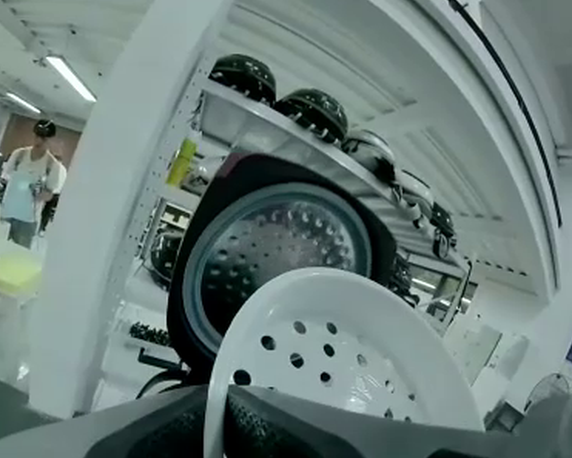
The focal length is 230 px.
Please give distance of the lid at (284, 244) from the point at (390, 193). About 105.0 cm
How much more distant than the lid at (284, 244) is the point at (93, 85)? About 252.1 cm
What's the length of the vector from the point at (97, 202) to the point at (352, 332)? About 75.0 cm
